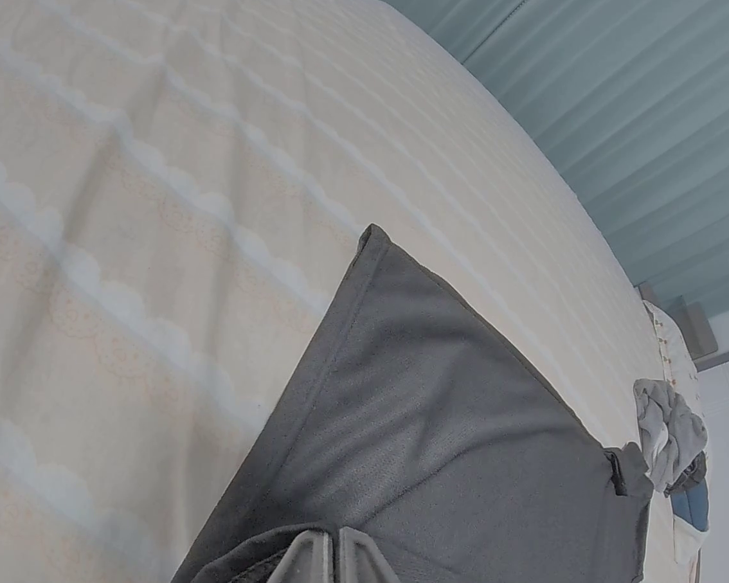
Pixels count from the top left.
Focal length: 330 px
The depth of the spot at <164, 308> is 13.8 cm.
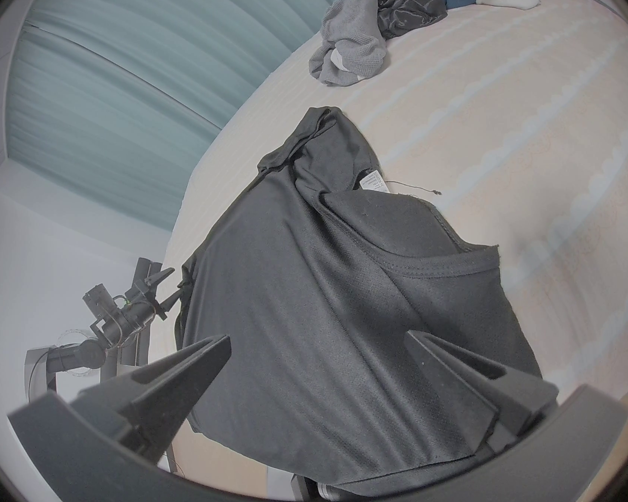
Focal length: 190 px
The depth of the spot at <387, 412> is 10.9 cm.
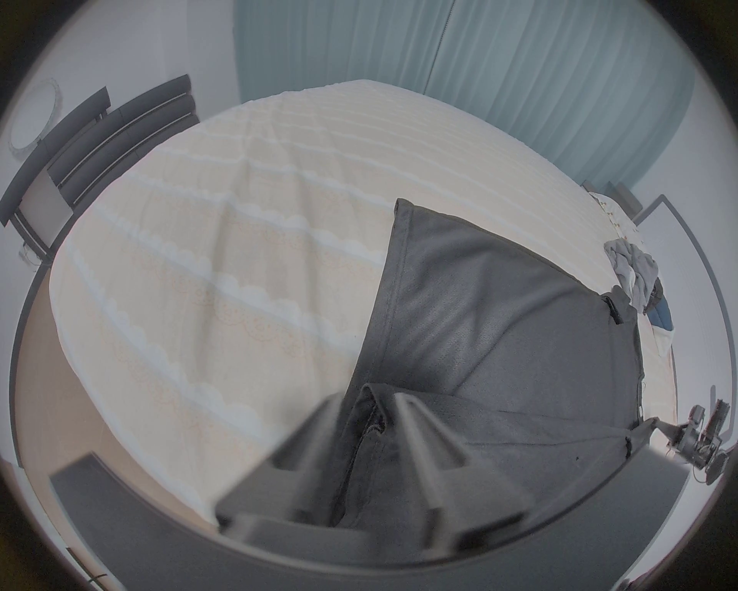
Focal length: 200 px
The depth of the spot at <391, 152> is 26.6 cm.
